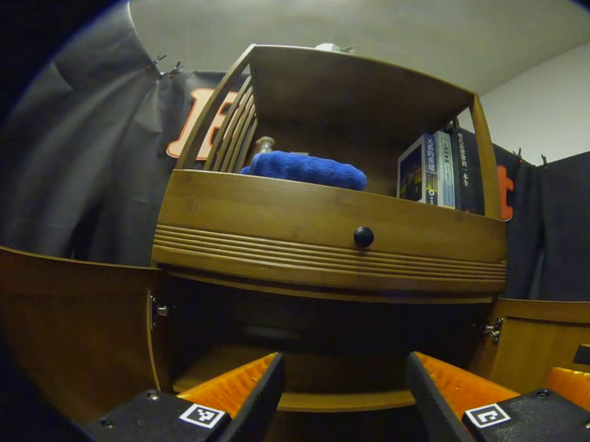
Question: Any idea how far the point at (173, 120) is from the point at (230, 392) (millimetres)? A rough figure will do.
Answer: Somewhere around 952 millimeters.

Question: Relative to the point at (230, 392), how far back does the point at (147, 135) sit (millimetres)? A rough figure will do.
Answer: Roughly 635 millimeters.

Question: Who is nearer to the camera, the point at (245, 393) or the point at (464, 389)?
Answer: Pretty sure it's the point at (464, 389).

